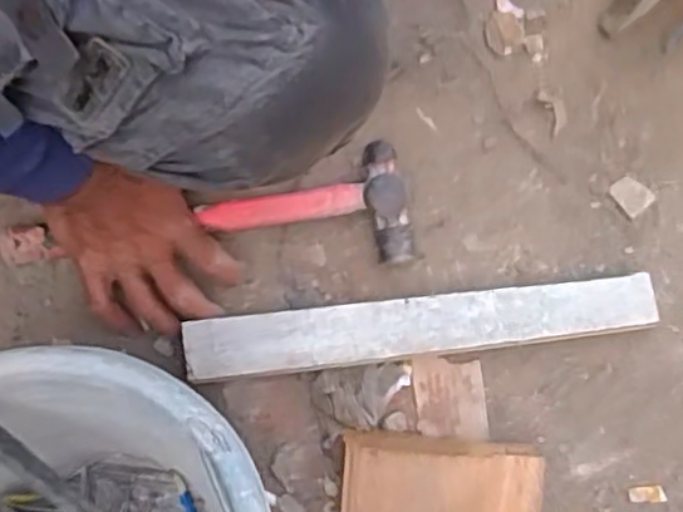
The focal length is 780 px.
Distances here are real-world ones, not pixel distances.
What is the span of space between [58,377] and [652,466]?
0.41 m

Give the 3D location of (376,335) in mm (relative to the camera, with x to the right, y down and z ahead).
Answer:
(25, 59, 572)

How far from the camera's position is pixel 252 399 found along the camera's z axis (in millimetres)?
575

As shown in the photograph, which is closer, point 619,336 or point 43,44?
point 43,44

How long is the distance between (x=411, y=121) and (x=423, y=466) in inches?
10.89

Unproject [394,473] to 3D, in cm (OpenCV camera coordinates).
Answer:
(3.5, 14.4, 51.7)

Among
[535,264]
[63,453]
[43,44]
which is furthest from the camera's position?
[535,264]

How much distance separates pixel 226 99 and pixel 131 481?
334 mm

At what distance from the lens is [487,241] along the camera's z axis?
0.61 m

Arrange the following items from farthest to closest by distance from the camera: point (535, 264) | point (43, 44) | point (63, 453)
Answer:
point (535, 264)
point (63, 453)
point (43, 44)

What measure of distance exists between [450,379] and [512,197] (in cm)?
15.4

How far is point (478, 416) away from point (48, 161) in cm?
35.3

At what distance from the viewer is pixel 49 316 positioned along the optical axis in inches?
23.98

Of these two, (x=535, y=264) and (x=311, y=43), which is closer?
(x=311, y=43)

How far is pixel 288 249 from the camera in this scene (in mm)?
614

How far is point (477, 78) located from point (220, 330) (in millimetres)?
288

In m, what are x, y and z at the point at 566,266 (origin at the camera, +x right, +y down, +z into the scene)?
(0.177, 0.008, 0.609)

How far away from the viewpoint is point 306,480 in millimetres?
570

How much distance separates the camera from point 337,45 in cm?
37.0

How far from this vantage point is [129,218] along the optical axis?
1.879ft

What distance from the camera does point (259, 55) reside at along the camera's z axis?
1.156ft

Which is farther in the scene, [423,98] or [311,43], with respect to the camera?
[423,98]

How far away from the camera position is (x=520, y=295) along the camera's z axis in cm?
57.8
